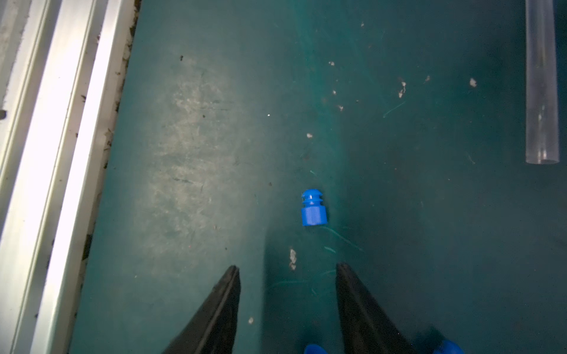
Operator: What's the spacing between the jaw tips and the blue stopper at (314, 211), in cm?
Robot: Approx. 4.5 cm
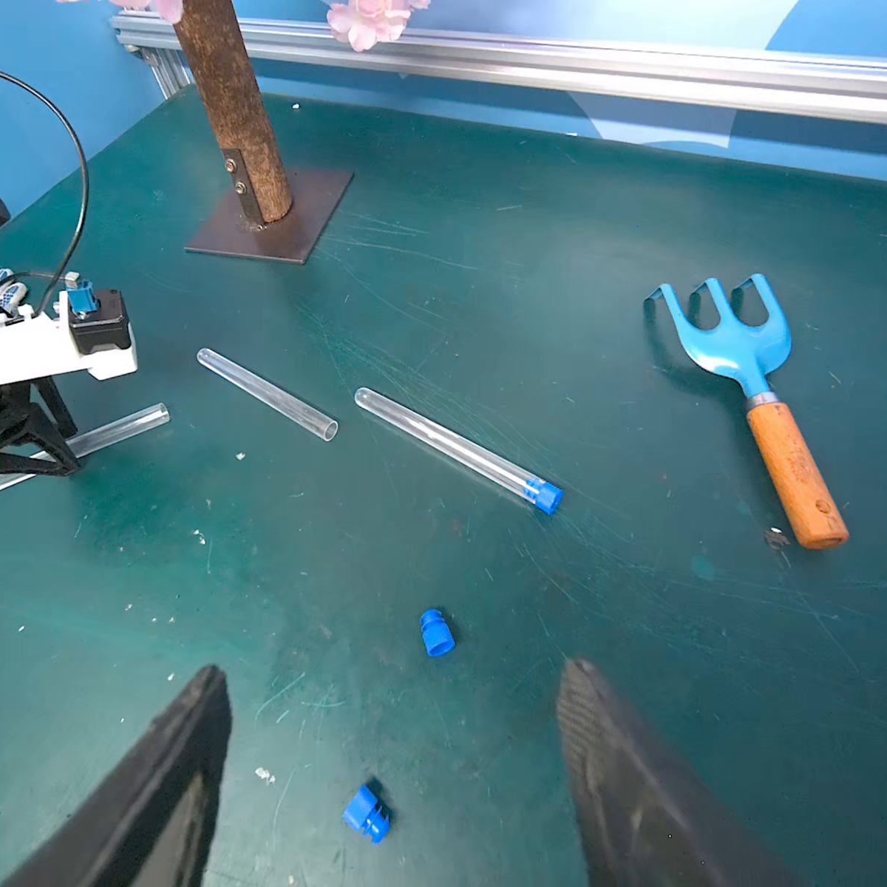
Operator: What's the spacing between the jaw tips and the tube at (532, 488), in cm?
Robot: Approx. 24.3 cm
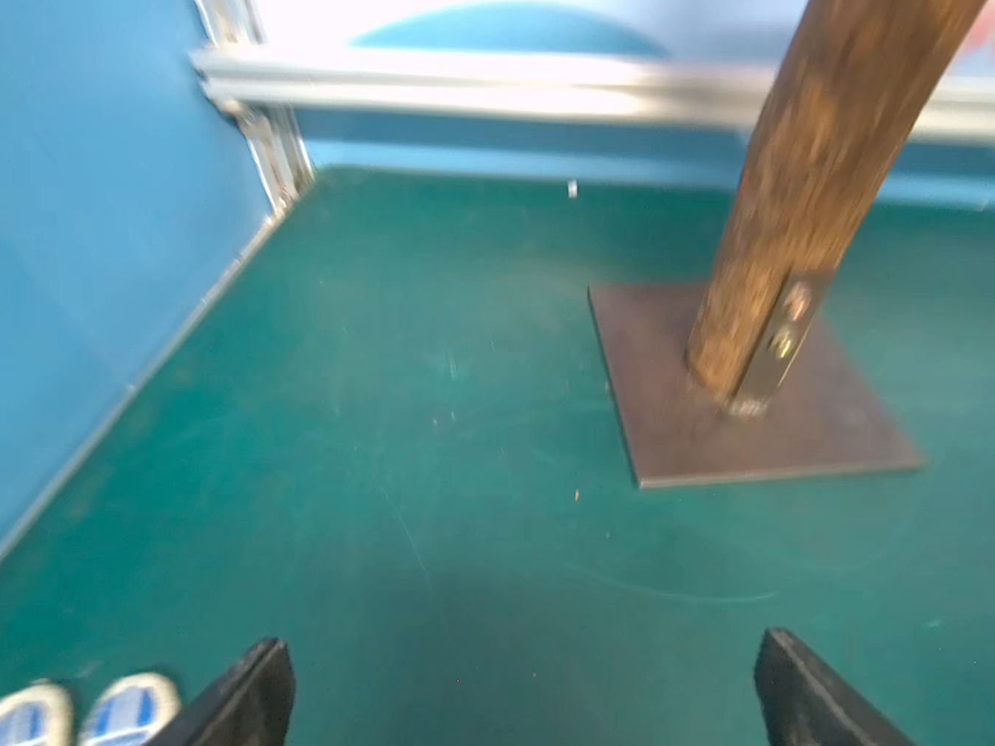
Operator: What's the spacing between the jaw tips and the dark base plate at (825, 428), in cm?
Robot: Approx. 21.6 cm
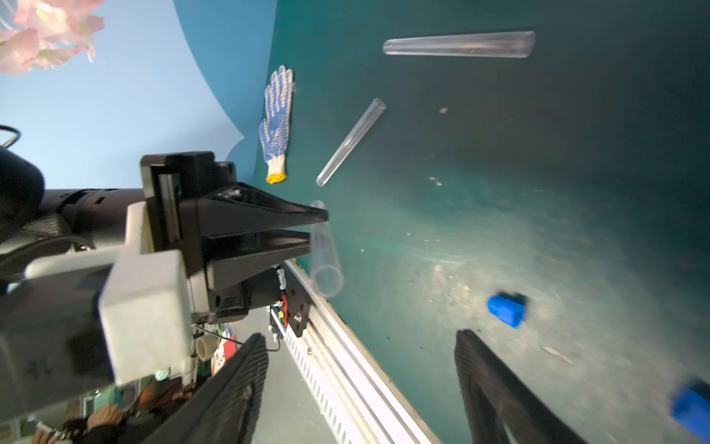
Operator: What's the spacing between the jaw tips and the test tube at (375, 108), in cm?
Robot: Approx. 25.7 cm
